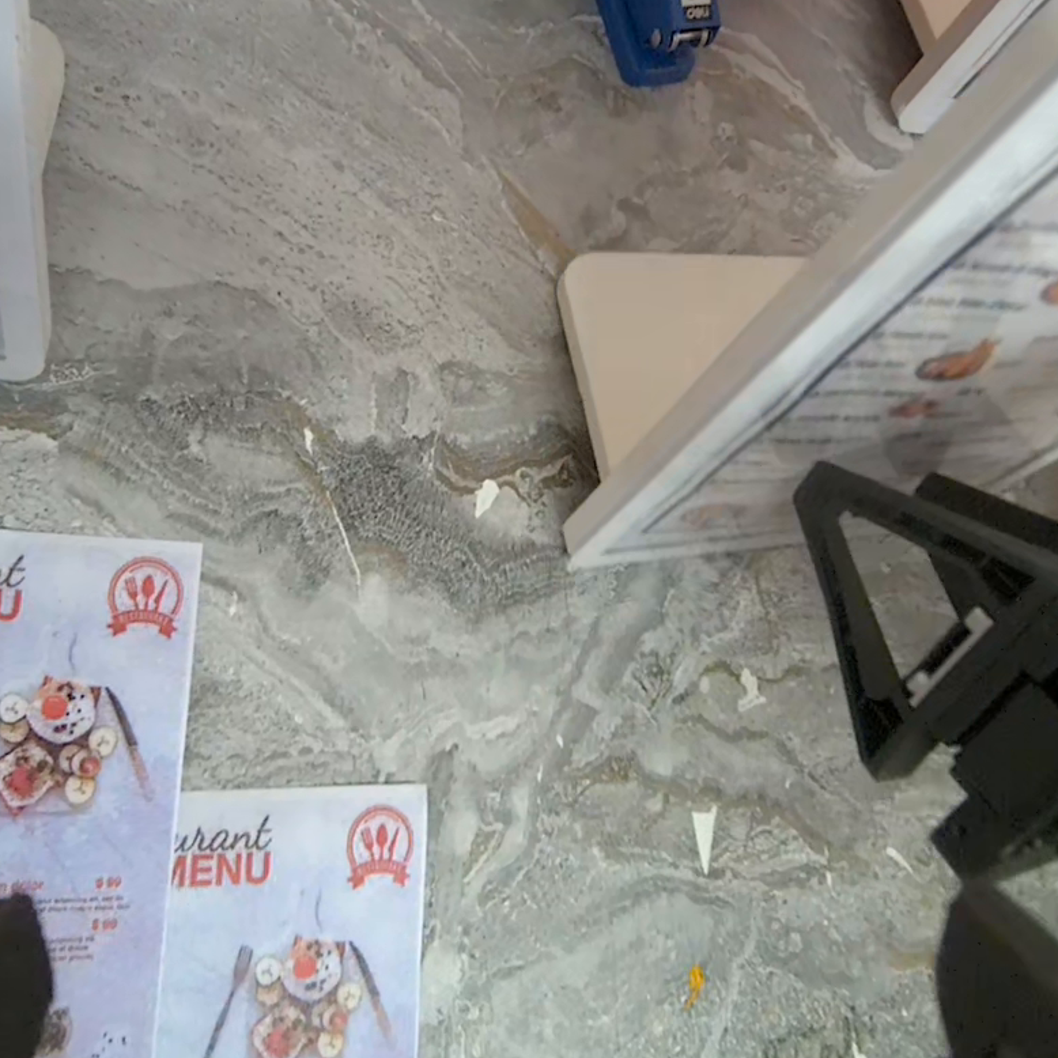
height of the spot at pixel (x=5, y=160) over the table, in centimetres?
approx. 8.7 centimeters
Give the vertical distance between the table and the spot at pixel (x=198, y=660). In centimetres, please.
approx. 0.0 centimeters
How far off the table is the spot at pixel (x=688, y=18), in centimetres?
approx. 3.4 centimeters
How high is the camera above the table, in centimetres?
approx. 28.7 centimeters
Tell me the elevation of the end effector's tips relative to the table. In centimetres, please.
approx. 18.9 centimeters
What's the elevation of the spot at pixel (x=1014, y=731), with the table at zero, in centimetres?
approx. 12.5 centimeters
